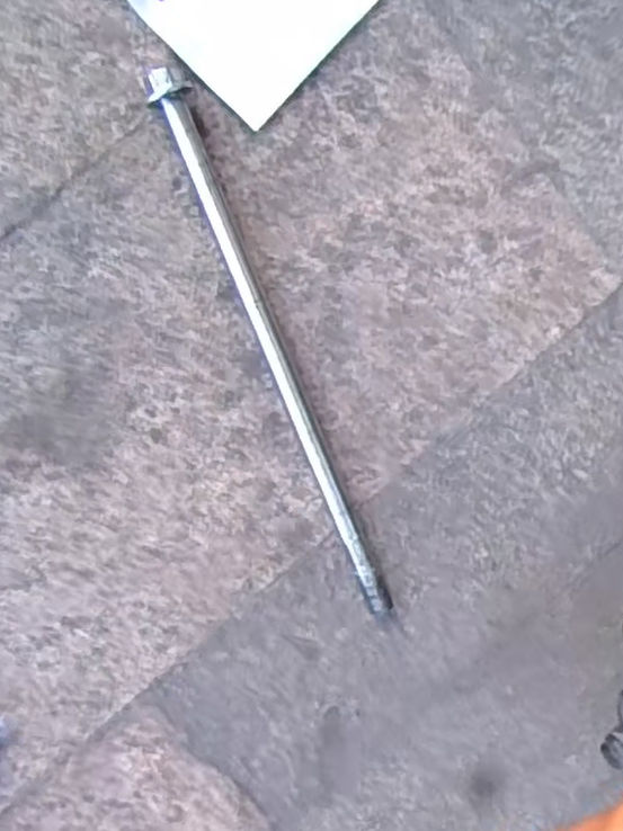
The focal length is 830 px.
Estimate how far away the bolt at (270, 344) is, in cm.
38.1
